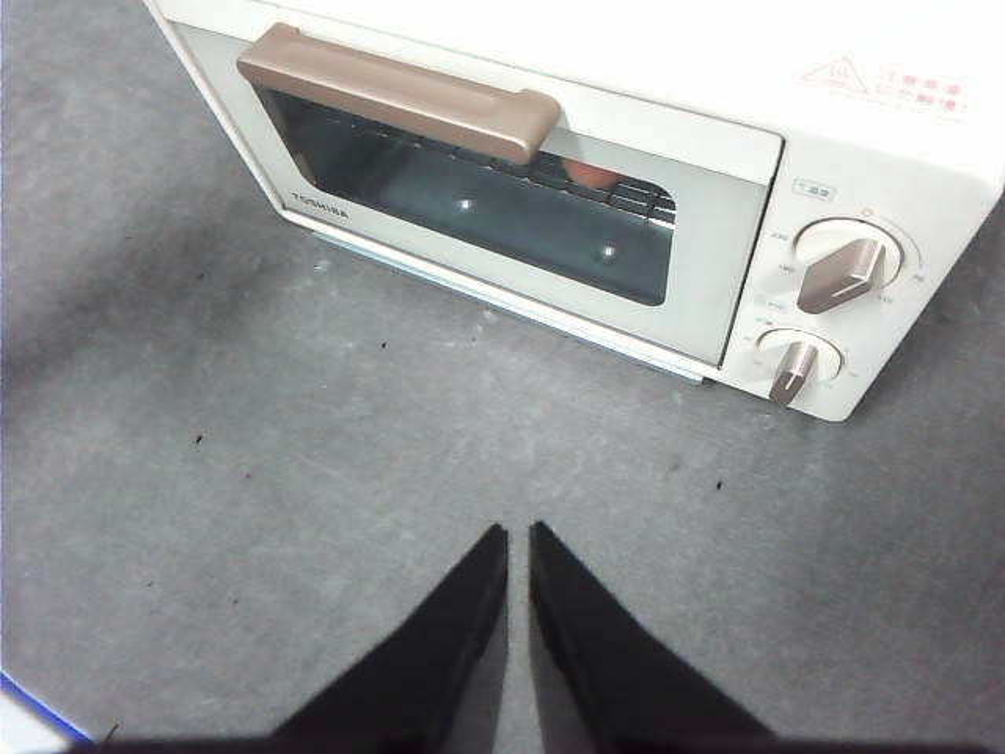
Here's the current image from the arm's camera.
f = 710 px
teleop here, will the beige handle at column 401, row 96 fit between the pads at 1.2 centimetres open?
No.
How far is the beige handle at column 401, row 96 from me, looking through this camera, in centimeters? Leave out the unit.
26.8
